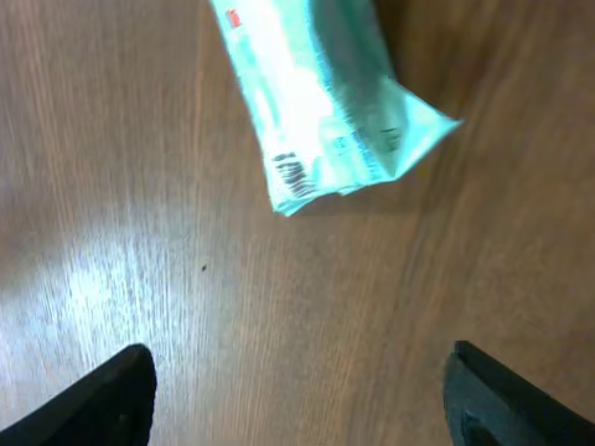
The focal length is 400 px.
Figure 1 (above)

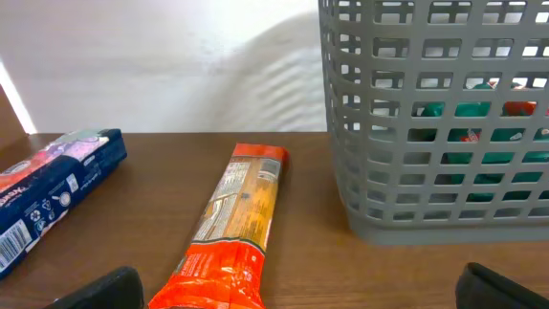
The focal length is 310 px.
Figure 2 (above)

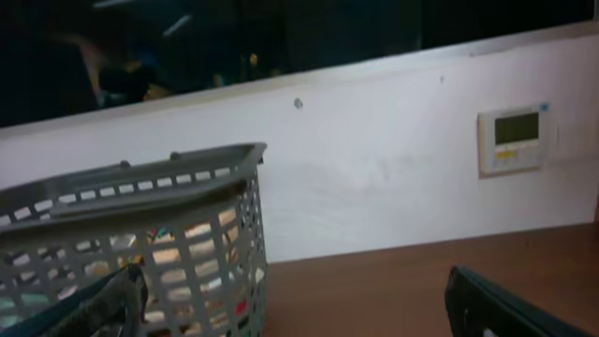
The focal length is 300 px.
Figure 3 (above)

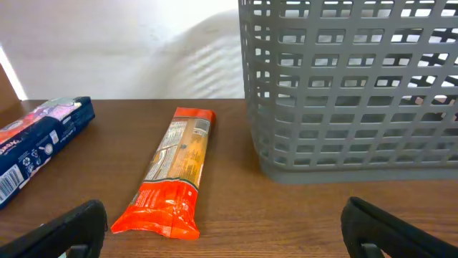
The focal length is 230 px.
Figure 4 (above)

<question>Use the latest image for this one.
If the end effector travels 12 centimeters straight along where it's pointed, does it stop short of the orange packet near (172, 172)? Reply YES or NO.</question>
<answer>YES</answer>
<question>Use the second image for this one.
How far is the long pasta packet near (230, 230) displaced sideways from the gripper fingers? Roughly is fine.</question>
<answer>8 centimeters to the left</answer>
